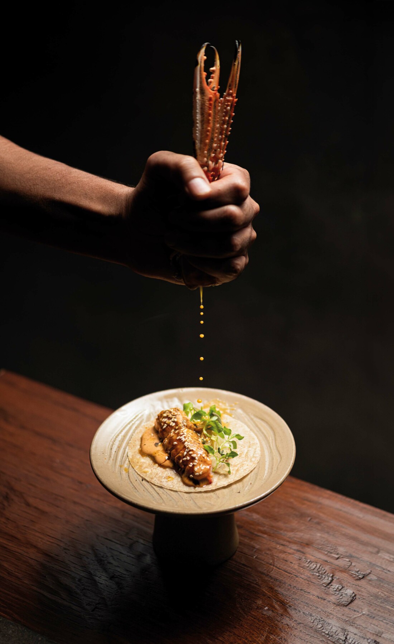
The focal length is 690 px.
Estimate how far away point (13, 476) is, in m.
0.715
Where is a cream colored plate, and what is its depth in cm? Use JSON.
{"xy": [202, 501], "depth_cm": 53.7}
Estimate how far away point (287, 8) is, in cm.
81.4
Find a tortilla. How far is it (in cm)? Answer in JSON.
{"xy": [219, 477], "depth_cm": 56.8}
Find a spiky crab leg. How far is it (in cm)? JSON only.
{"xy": [213, 112], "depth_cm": 52.3}
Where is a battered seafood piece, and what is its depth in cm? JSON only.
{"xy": [184, 446], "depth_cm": 57.6}
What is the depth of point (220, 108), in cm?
52.5
